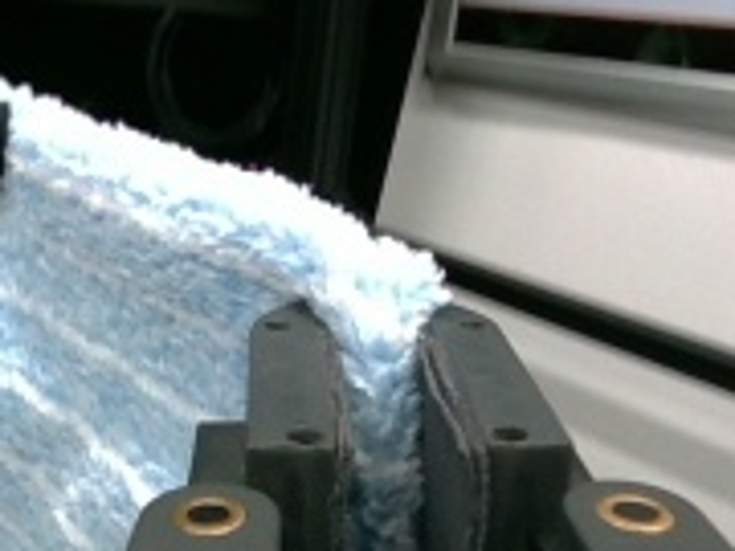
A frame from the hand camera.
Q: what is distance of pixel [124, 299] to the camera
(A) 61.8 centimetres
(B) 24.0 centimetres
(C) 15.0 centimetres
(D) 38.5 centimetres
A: (C) 15.0 centimetres
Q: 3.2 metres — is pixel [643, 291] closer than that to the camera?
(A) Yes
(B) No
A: (A) Yes
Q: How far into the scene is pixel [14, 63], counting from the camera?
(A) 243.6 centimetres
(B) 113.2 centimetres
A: (B) 113.2 centimetres
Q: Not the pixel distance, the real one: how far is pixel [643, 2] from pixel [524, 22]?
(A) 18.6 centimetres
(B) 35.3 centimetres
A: (A) 18.6 centimetres
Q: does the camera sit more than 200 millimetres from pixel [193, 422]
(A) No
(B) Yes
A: (A) No
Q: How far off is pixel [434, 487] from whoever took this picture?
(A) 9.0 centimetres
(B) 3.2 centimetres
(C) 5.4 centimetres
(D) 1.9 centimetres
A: (A) 9.0 centimetres
